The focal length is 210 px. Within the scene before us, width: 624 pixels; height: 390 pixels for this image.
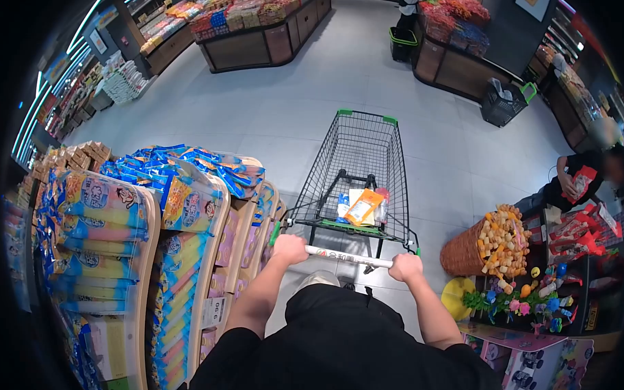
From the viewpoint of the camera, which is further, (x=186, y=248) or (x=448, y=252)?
(x=448, y=252)

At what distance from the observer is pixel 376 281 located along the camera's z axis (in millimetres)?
1524

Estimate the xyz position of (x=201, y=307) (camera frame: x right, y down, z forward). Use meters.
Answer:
(-0.429, 0.413, 0.626)

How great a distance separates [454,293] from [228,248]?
1655mm

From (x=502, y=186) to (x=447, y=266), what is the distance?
1.246m

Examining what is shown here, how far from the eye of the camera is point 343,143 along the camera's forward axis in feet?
4.235

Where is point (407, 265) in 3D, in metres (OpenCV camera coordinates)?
(0.299, 0.219, 0.581)

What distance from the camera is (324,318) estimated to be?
0.418 meters

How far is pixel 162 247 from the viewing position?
0.565m

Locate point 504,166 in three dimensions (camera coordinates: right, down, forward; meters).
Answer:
(2.258, -0.390, 1.677)

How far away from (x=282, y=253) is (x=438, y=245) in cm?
147.6

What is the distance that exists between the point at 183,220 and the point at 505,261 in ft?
4.912

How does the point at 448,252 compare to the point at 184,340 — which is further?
the point at 448,252

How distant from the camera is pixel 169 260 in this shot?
54.8 centimetres

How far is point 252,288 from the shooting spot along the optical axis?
473 mm

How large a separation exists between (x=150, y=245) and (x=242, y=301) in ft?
0.922

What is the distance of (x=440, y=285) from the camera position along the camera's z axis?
1376 mm

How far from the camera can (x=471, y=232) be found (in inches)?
40.55

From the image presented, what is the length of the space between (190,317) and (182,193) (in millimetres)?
455

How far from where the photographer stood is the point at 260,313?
414mm
